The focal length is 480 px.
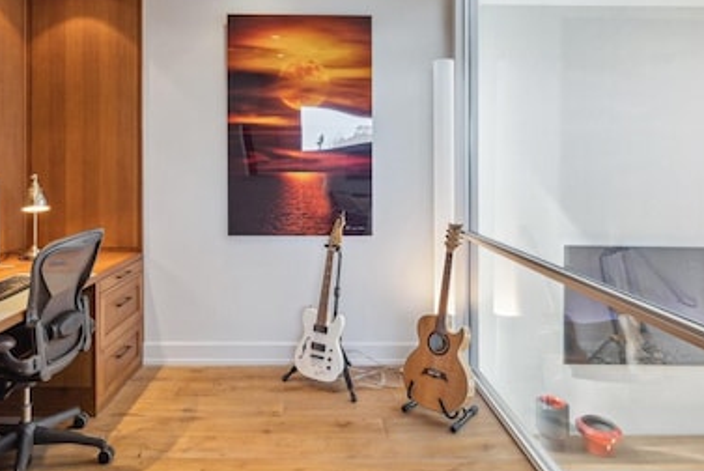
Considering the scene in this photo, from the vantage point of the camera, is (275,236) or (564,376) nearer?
(564,376)

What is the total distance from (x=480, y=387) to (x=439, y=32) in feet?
7.12

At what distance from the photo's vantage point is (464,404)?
252 centimetres

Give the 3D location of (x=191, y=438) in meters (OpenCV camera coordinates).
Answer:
(-0.77, 0.94, 2.32)

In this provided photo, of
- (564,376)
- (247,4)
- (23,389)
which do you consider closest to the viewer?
(23,389)

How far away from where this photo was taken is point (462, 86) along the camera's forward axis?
3005 mm

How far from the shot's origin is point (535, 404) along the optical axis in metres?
2.50

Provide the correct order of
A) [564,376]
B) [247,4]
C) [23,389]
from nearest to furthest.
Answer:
[23,389], [564,376], [247,4]

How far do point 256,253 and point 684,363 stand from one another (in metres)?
2.17

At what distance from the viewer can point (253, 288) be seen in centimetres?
310

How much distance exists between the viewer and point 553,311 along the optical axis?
2456 millimetres

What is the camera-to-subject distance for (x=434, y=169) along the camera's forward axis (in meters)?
3.05

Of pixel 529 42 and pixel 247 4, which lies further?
pixel 247 4

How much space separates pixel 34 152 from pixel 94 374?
147 centimetres

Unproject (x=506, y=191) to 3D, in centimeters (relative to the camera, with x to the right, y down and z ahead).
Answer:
(83, -26, 272)

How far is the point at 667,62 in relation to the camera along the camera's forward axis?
5.24ft

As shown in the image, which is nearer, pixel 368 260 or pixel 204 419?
pixel 204 419

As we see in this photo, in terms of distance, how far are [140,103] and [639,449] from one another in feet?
9.95

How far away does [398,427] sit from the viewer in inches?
99.6

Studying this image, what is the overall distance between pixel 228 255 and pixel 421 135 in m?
1.46

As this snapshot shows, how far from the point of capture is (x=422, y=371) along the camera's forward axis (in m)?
2.63

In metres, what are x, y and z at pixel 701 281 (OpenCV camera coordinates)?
(0.98, 0.11, 1.50)

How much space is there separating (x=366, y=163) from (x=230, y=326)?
4.48 ft
